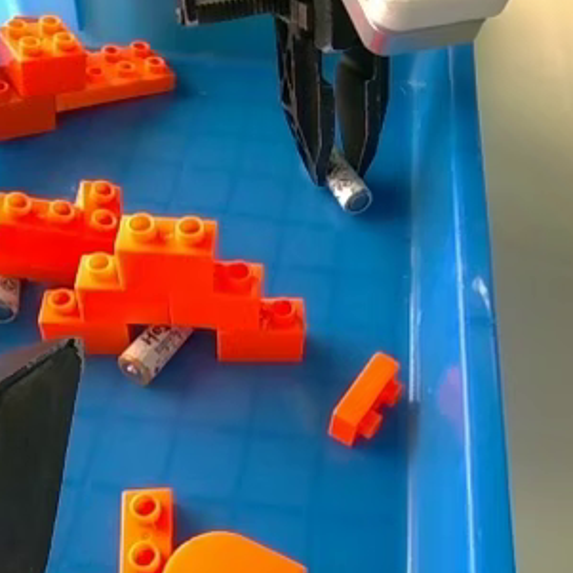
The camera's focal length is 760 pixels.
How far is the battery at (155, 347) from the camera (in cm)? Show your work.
Physical size ≈ 2.1 cm
Opposite edges: (128, 375), (175, 328)
Apparent size = √((175 - 128)² + (375 - 328)²) = 66 px
Distance from the camera = focal length × physical size / apparent size = 760 × 2.1 / 66 = 24.2 cm
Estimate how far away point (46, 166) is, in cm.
31.0
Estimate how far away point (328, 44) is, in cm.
24.9
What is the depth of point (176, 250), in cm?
22.3
